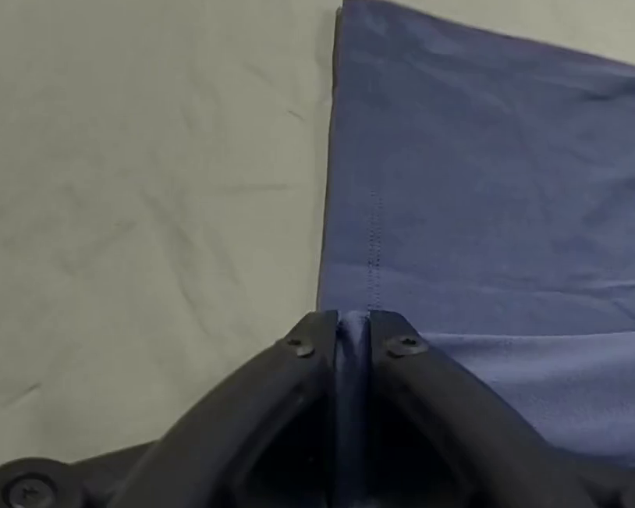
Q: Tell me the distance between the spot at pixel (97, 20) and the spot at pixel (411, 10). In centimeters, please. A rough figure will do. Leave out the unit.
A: 19
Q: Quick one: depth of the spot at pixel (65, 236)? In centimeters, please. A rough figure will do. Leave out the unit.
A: 16
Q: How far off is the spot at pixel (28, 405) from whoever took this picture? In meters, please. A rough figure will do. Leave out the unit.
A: 0.13
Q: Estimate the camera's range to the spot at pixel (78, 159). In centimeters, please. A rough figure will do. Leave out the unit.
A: 17
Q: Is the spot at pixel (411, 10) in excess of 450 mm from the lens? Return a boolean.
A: False
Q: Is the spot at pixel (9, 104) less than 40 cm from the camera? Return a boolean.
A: True
